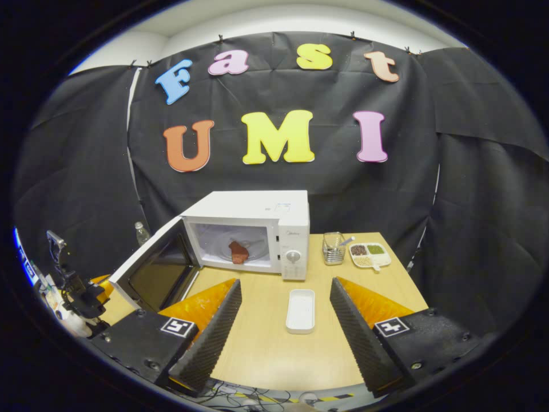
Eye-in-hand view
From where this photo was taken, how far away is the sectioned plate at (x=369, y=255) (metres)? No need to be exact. Roughly 0.64 m.
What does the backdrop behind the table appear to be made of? The backdrop appears to be made of fabric.
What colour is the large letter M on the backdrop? The large letter M is yellow.
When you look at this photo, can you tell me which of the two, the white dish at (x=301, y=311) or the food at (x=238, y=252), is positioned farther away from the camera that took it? The food.
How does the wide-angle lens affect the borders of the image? Dark, curved edges with visible distortion.
